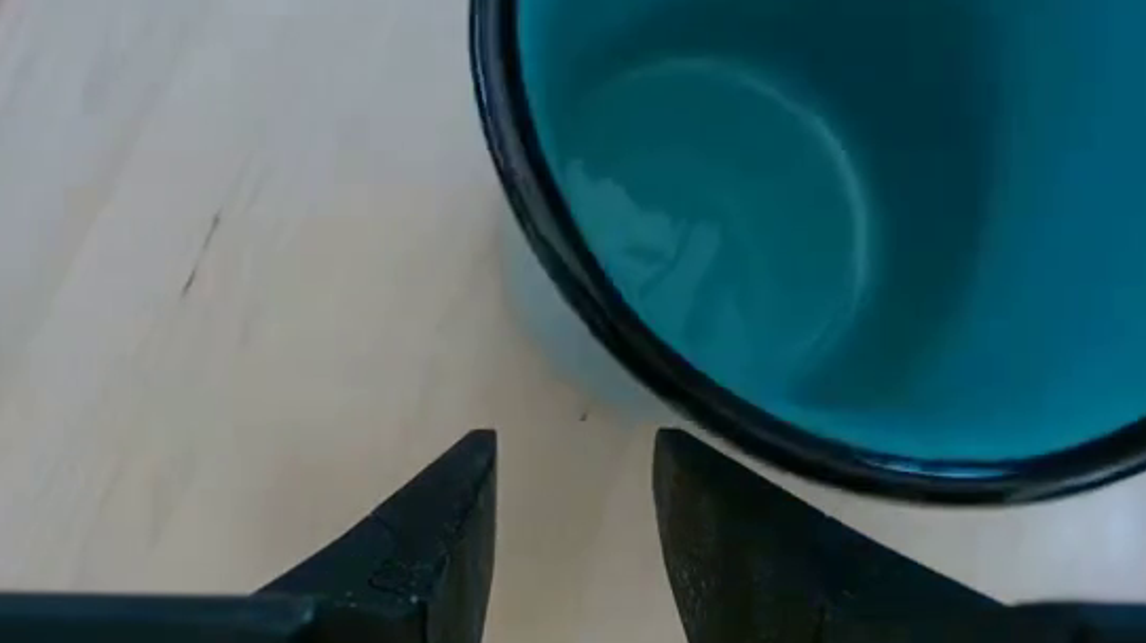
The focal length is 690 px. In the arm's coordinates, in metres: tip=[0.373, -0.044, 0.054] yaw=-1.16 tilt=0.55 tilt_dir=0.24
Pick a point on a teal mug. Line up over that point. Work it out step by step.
Teal mug: at (834, 140)
Spot straight below the gripper: (526, 458)
Error right in the image ≈ 0.073 m
Error up in the image ≈ 0.076 m
Image right, in the arm's axes = (cos(yaw), sin(yaw)) = (cos(-1.16), sin(-1.16)) = (0.399, -0.917)
Image up, in the arm's axes = (-sin(yaw), cos(yaw)) = (0.917, 0.399)
Move = error right · image right + error up · image up = 0.073 · (0.399, -0.917) + 0.076 · (0.917, 0.399) = (0.099, -0.037) m
New position = tip + move = (0.373, -0.044) + (0.099, -0.037) = (0.472, -0.081) m
Length of the move = √(0.099² + (-0.037)²) = 0.106 m
Lined up to begin with (within 0.02 m)? 0.106 ≥ 0.02, so no
